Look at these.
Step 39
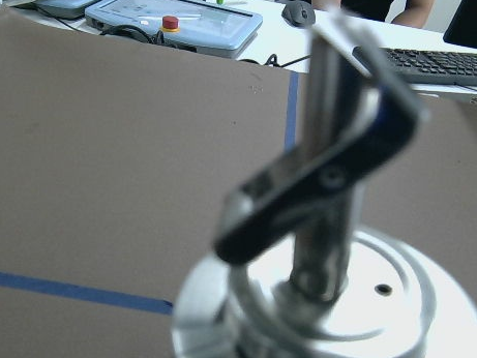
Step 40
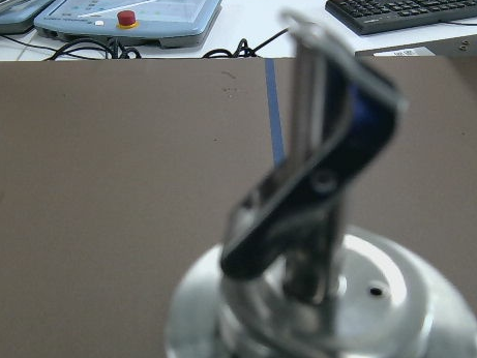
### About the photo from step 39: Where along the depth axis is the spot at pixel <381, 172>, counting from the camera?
About 44.5 cm

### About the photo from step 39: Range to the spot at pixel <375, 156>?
About 11.3 cm

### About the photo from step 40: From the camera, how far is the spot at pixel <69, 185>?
About 39.3 cm

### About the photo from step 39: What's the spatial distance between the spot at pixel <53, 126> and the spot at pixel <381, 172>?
About 30.0 cm

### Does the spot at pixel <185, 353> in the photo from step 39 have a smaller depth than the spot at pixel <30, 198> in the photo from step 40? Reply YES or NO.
YES

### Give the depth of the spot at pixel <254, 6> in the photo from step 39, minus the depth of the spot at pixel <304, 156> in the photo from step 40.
104.6 cm

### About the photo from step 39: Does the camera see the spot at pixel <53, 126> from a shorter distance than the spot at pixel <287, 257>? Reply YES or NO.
NO

